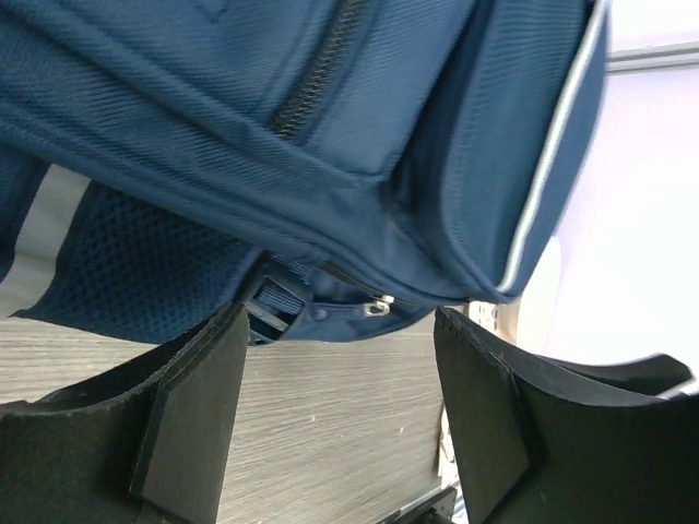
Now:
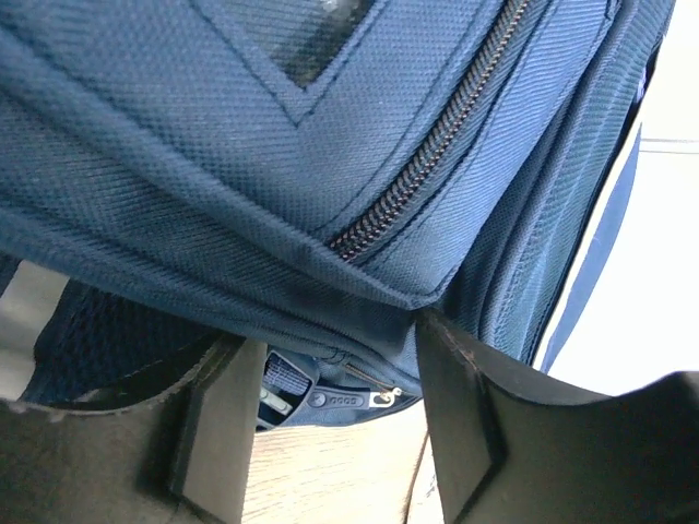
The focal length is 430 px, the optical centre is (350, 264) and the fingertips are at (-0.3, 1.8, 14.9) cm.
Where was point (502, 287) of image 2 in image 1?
[448, 170]
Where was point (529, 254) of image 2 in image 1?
[470, 138]
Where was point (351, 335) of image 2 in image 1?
[322, 230]
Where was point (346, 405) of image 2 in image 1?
[345, 317]
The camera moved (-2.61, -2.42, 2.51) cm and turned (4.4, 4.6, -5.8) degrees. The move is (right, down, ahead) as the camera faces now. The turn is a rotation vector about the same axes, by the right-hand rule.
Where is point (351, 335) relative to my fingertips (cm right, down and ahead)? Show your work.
Same point in image 1: (322, 230)
Lens distortion: small
Without the rotation = (322, 230) rotated by (-4.4, -4.6, 5.8) degrees = (289, 258)
Shift in y = 258 - 335 = -77 px
Pixels from centre = 258 - 264 = -6 px
Depth = (focal length * move down - pixels from centre * move ahead) / shift = (430 * (-2.42) - (-6) * 2.51) / (-77) = (-1040.6 - (-15.06)) / (-77) = -1025.54 / (-77) = 13.3 cm
Right of the camera = (x - centre x) * depth / focal length = (351 - 350) * 13.3 / 430 = 0.0 cm
Down from the camera = (y - centre y) * depth / focal length = (335 - 264) * 13.3 / 430 = 2.2 cm
From the fingertips = (right, down, depth) - fingertips = (0.0, 2.2, 13.3) - (-0.3, 1.8, 14.9) = (0.3, 0.4, -1.6) cm
Between the fingers? maybe
